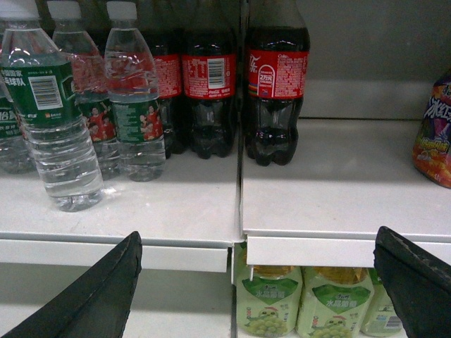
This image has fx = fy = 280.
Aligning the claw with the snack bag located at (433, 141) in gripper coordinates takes 10 inches right and 3 inches down.
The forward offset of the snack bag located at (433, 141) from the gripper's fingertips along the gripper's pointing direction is 11 inches.
